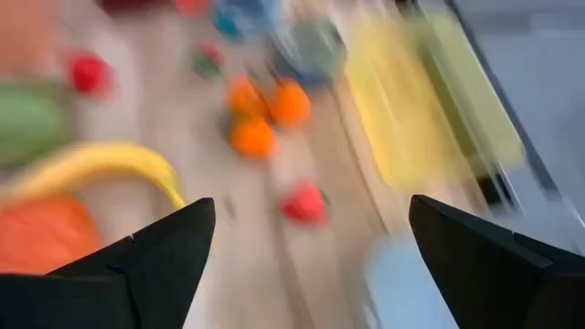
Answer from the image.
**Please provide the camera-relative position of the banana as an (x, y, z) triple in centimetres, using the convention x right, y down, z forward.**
-18.0, -0.2, 25.9

